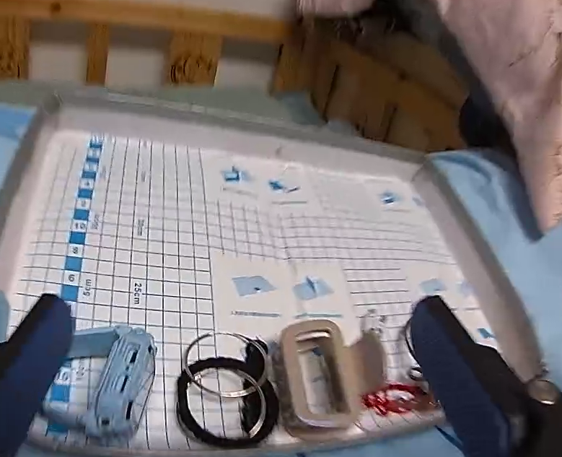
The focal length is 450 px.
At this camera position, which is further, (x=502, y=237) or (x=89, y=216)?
(x=502, y=237)

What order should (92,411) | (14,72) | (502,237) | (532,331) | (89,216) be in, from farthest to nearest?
(14,72) → (502,237) → (532,331) → (89,216) → (92,411)

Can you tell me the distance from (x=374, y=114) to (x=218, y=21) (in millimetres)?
419

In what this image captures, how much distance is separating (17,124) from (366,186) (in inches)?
11.86

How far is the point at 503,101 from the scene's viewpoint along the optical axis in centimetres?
45.2

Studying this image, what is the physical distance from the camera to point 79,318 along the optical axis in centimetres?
21.4

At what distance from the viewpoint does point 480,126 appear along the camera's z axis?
545 millimetres

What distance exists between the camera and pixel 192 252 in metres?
0.274

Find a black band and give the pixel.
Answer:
(224, 403)

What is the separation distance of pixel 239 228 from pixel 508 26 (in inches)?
15.63

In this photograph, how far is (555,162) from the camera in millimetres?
373

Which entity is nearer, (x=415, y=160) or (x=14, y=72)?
(x=415, y=160)

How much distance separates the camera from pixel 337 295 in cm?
29.4

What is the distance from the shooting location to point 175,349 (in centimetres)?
22.6

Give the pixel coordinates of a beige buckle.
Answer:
(317, 379)

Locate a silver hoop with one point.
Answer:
(224, 364)

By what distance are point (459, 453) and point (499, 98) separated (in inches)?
15.43

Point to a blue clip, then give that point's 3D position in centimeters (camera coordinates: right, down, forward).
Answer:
[122, 379], at (-6.5, 6.5, 17.2)

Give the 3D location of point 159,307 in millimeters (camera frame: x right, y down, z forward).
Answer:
(-67, 45, 239)

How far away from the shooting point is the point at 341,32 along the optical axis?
884 millimetres

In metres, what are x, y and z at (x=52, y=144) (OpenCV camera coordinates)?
(-0.169, -0.059, 0.294)
